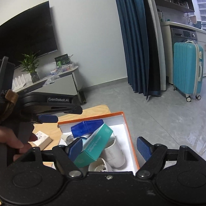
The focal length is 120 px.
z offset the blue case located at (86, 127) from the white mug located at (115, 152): 2.8 inches.
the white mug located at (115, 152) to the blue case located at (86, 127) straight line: 4.1 inches.
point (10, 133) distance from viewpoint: 4.8 inches.
